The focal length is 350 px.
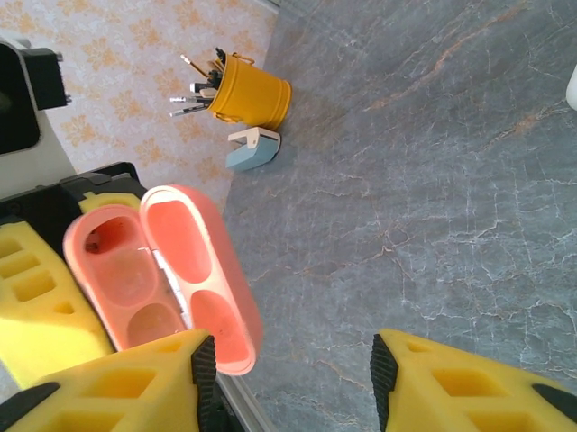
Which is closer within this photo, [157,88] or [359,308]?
[359,308]

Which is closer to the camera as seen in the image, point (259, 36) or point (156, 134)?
point (156, 134)

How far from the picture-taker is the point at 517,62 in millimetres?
263

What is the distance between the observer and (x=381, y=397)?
8.5 centimetres

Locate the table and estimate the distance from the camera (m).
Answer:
(434, 180), 0.302 m

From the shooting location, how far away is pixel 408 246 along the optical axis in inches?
12.17

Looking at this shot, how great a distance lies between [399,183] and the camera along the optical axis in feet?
1.098

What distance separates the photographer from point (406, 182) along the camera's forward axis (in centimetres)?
32.8

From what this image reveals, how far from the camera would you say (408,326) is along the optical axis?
29.1 cm

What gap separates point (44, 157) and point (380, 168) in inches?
11.39

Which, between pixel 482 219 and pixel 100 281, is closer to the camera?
pixel 100 281

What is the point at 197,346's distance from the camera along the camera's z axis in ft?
0.262

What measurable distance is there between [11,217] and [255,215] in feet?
1.488

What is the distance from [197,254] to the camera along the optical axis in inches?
4.28

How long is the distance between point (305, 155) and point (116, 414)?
1.487ft

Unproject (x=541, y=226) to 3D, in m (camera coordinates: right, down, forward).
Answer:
(0.160, 0.009, 0.225)

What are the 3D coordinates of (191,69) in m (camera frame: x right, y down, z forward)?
(-0.205, -0.293, 0.716)

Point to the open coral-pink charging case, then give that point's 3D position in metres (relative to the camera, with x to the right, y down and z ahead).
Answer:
(135, 271), at (-0.051, 0.019, 0.114)

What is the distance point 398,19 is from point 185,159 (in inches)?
19.71
